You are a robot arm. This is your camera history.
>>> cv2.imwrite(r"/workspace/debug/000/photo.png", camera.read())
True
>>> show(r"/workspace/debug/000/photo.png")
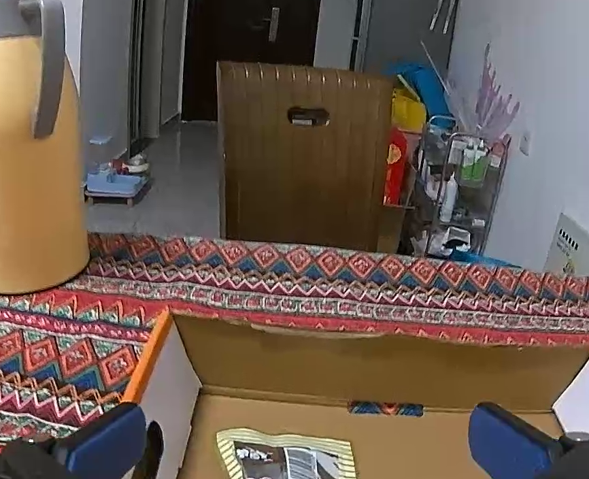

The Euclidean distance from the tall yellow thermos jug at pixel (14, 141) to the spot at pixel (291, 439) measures 13 inches.
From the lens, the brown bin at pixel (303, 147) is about 43 inches away.
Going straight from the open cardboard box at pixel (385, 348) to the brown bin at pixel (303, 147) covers 31 inches.
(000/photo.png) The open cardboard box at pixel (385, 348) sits 13 inches from the camera.
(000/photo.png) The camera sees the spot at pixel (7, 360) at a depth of 14 inches.
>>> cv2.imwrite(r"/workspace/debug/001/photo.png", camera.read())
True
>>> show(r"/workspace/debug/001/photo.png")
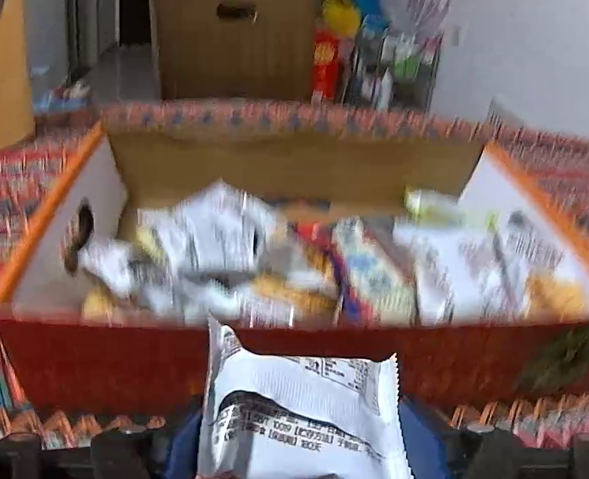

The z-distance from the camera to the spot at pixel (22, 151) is 20 inches.
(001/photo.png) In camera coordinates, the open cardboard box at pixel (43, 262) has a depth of 10 inches.
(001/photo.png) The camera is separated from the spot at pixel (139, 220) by 15 inches.
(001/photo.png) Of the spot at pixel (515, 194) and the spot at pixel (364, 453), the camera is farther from the spot at pixel (515, 194).
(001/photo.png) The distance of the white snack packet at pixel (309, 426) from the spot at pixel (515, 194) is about 12 inches.
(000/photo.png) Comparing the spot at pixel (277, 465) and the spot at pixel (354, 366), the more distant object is the spot at pixel (354, 366).
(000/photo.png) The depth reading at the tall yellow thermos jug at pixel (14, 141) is 16 inches.
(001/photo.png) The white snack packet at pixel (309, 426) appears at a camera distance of 5 inches.
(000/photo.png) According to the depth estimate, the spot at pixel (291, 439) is 12 inches from the camera.
